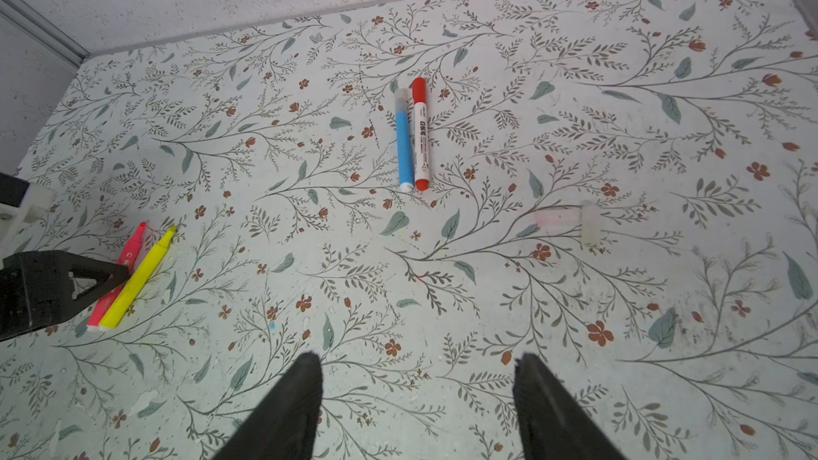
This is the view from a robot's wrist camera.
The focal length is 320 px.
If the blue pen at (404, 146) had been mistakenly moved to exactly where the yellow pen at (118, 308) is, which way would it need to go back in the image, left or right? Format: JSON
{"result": "right"}

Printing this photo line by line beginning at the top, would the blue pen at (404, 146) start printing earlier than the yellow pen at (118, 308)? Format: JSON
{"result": "yes"}

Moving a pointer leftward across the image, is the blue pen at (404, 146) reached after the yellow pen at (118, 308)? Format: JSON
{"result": "no"}

